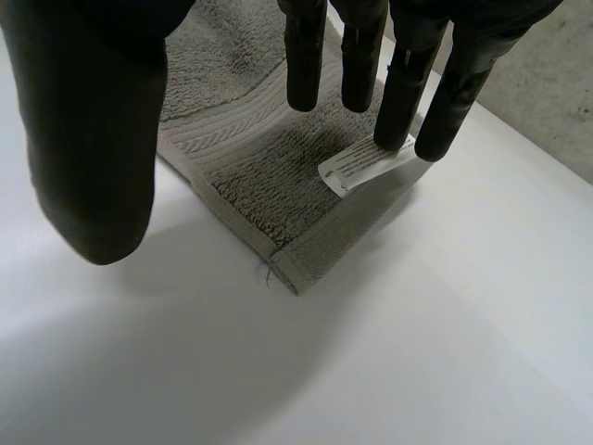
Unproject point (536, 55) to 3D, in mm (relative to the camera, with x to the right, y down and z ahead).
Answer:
(387, -262, 575)

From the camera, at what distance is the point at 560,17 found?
0.55 meters

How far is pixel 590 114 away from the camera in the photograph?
550 millimetres

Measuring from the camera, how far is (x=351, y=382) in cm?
14.8

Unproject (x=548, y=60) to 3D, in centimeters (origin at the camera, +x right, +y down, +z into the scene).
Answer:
(40.1, -24.9, 56.7)

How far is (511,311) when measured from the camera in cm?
20.4

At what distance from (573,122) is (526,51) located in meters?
0.14

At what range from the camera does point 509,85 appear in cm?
61.0

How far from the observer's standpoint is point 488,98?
63.3cm

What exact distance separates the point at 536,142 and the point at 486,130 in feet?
0.47

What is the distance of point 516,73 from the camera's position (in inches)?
23.57

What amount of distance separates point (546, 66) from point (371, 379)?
0.64 m

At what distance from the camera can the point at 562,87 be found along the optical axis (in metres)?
0.56

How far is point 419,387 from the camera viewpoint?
156 mm

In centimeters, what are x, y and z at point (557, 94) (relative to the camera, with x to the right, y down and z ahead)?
(41.7, -19.8, 57.0)
